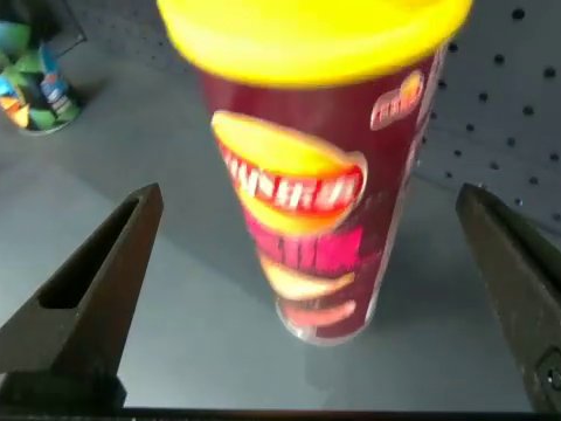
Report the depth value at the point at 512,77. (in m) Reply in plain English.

Relative to the camera, the point at 512,77 sits at a depth of 0.22 m.

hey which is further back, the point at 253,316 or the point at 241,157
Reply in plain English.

In terms of distance to the camera, between the point at 253,316 and the point at 241,157 the larger belongs to the point at 253,316.

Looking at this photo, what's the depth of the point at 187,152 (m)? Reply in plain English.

The image puts the point at 187,152 at a depth of 0.34 m.

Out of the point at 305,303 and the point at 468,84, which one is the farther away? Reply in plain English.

Comparing the point at 305,303 with the point at 468,84, the object at greater depth is the point at 468,84.

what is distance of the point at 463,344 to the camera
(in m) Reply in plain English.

From where the picture was taken, the point at 463,344 is about 0.23 m away.

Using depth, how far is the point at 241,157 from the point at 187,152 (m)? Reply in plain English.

A straight line from the point at 241,157 to the point at 187,152 would be 0.26 m long.

